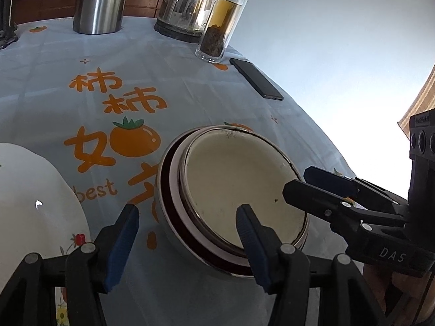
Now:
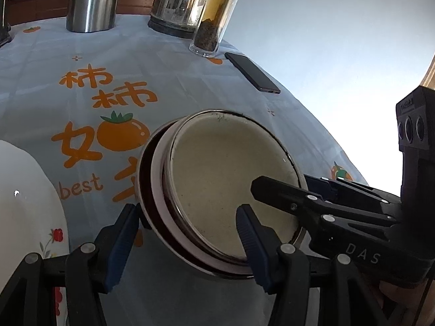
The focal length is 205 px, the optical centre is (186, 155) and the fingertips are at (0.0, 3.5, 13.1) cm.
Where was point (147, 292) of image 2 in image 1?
[161, 291]
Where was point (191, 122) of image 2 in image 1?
[202, 137]
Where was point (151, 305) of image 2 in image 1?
[165, 304]
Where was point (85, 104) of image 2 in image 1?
[96, 109]
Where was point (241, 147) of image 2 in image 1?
[250, 158]
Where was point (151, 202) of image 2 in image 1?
[172, 209]
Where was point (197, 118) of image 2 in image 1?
[207, 134]
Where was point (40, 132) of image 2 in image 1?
[52, 136]
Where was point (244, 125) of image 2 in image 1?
[251, 141]
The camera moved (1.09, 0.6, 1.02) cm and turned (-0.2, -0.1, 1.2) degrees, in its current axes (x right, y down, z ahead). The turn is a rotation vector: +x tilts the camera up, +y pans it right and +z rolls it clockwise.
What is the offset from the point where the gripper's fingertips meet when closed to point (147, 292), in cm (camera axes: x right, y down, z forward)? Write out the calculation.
In image 1: (161, 291)
Lens distortion: too large to triangulate
Depth by eye ≈ 12.0 cm
Right of the camera ≈ -2.8 cm
Down from the camera ≈ 9.7 cm
Offset = (right, down, depth) - fingertips = (-2.8, 9.7, 12.0) - (0.0, 3.5, 13.1) = (-2.8, 6.2, -1.1) cm
Between the fingers? no
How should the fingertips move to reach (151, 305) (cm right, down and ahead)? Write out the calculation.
In image 1: (165, 304)
Lens distortion: too large to triangulate
Depth by eye ≈ 11.4 cm
Right of the camera ≈ -2.4 cm
Down from the camera ≈ 10.6 cm
Offset = (right, down, depth) - fingertips = (-2.4, 10.6, 11.4) - (0.0, 3.5, 13.1) = (-2.4, 7.1, -1.7) cm
Between the fingers? no
